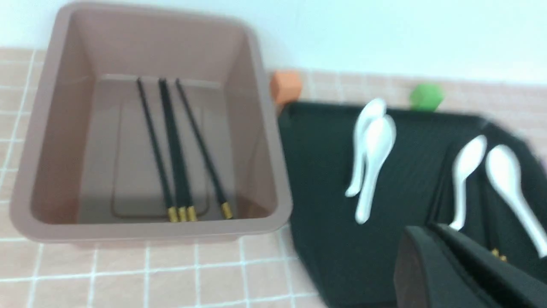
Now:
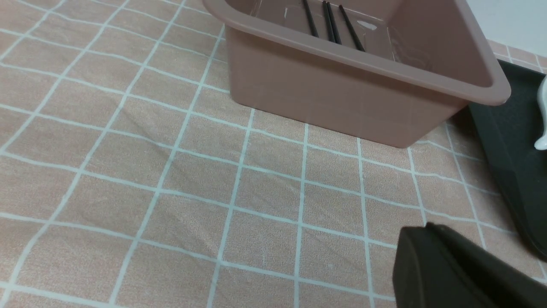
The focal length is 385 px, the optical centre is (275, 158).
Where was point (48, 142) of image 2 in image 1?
out of view
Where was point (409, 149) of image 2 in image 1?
[241, 239]
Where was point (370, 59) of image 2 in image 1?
[164, 238]
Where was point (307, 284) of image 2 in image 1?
out of view
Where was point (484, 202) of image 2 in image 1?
[301, 271]
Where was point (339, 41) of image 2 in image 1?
[177, 129]
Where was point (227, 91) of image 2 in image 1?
hidden
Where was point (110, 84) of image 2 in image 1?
out of view
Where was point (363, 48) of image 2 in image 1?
[201, 131]
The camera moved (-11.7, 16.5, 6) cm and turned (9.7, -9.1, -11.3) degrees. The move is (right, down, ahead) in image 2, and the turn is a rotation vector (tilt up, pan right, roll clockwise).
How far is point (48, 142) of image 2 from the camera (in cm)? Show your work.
Match in image 1: out of view, so can't triangulate
Depth by eye ~ 24.6 cm
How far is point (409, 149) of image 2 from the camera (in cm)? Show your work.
Match in image 1: (241, 239)
Lens distortion: small
Corrected for the turn = (241, 239) rotated by (-9.7, 9.1, 11.3) degrees = (279, 307)
Parallax in y = 307 - 149 = 158 px
Pixels from centre = 307 - 158 = 149 px
Depth = (focal length * move down - pixels from centre * move ahead) / parallax = (385 * 16.5 - 149 * 6) / 158 = (6352.5 - 894) / 158 = 5458.5 / 158 = 34.5 cm
